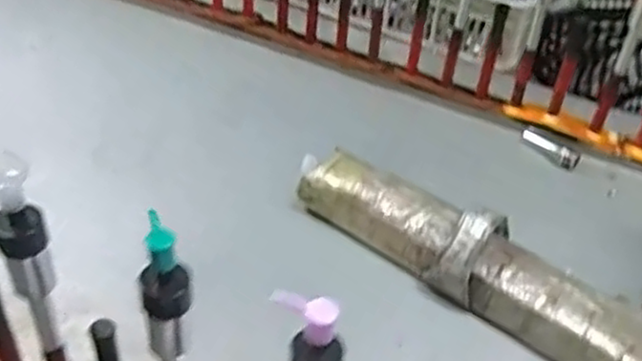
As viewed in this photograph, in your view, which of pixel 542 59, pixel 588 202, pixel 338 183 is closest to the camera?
pixel 338 183

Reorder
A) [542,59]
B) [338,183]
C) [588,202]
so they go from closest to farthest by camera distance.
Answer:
[338,183] < [588,202] < [542,59]

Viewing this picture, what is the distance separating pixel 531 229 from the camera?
0.865 meters

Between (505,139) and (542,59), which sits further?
(542,59)

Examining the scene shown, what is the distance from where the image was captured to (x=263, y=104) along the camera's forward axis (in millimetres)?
962

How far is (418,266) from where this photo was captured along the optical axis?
2.438 ft

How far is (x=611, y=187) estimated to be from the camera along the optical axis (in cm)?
90.2

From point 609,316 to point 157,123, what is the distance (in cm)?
57.4

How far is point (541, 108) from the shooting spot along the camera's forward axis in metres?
0.976

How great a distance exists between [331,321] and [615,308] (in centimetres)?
42.1

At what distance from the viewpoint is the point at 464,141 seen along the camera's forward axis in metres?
0.957

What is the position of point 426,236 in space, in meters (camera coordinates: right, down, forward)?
(0.110, 0.058, 0.746)

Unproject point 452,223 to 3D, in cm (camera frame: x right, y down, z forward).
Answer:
(13.6, 4.5, 74.2)

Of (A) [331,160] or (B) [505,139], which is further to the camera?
(B) [505,139]

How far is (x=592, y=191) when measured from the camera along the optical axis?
0.900 m

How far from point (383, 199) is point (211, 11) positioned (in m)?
0.468

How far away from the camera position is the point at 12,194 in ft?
1.394

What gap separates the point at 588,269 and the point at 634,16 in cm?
30.8

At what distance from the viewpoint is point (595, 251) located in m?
0.835

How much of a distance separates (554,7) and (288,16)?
1.248 feet

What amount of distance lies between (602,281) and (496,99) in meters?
0.303

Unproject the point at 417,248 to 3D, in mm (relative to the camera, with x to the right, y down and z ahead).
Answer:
(101, 71, 746)

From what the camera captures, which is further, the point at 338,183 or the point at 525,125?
the point at 525,125
